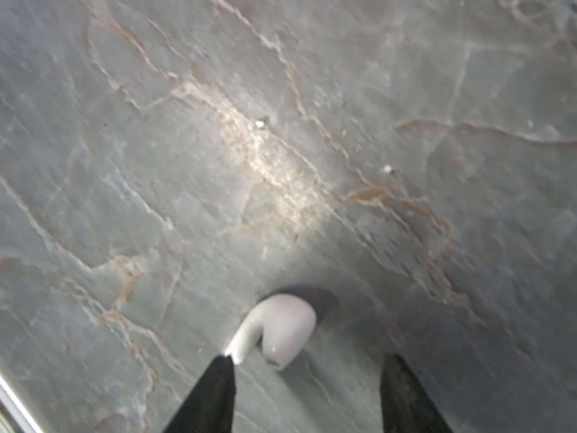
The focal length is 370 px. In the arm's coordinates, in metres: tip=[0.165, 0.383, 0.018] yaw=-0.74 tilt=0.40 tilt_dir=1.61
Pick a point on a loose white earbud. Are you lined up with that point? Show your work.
Loose white earbud: pixel (278, 328)
Going straight down, the gripper lands at: (313, 359)
Error right in the image: about -0.008 m
Error up in the image: about 0.012 m
Image right, in the arm's axes = (cos(yaw), sin(yaw)) = (cos(-0.74), sin(-0.74)) = (0.738, -0.674)
Image up, in the arm's axes = (-sin(yaw), cos(yaw)) = (0.674, 0.738)
Move = error right * image right + error up * image up = -0.008 * (0.738, -0.674) + 0.012 * (0.674, 0.738) = (0.002, 0.014) m
New position = tip + move = (0.165, 0.383) + (0.002, 0.014) = (0.167, 0.397) m
Length of the move = sqrt(0.002^2 + 0.014^2) = 0.014 m
Lined up (within 0.02 m)? 0.014 < 0.02, so yes
